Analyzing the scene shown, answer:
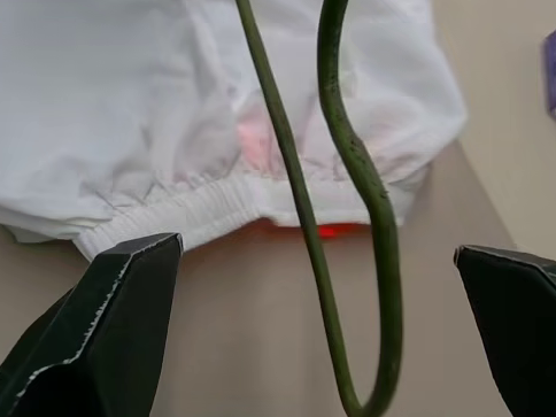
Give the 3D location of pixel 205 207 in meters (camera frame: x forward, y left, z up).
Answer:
(0.222, 0.035, 0.000)

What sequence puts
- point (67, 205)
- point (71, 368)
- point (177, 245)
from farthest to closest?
point (67, 205), point (177, 245), point (71, 368)

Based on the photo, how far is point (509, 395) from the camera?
0.077m

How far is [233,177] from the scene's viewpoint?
0.241 meters

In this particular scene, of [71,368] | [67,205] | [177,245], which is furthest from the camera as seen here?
[67,205]

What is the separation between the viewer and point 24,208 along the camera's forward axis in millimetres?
173

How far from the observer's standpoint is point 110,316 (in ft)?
0.204

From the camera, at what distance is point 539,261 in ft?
0.241

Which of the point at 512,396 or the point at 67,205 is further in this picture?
the point at 67,205

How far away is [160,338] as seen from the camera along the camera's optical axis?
3.25 inches

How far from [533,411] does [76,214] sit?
17.0 centimetres

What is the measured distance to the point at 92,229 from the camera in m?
0.183

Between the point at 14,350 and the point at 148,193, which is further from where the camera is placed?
the point at 148,193

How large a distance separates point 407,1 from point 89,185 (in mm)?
334

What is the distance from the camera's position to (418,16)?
1.310 ft

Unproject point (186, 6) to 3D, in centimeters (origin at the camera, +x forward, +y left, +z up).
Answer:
(29.5, 5.8, 13.0)

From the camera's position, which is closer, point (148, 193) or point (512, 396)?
point (512, 396)

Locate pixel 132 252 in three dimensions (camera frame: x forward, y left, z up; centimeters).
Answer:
(7.7, 2.5, -0.7)

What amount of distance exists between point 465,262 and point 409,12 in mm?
362

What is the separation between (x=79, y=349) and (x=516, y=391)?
0.227 ft

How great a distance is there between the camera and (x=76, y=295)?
0.065 meters

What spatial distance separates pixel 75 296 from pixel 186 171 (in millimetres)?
169
